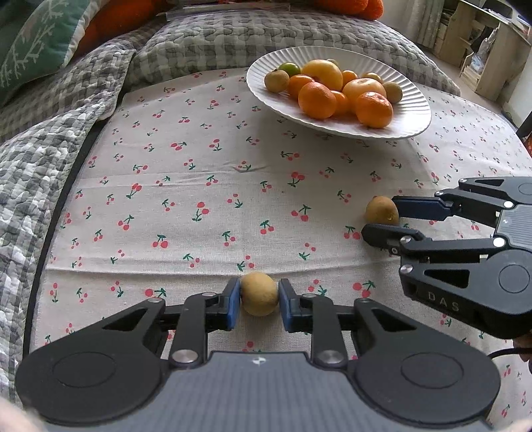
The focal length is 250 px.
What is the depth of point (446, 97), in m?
0.30
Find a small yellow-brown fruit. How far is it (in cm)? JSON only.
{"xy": [259, 294], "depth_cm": 14.0}
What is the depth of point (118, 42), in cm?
30.0
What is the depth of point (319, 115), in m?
0.21
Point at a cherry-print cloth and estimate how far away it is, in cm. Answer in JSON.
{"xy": [199, 172], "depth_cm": 22.1}
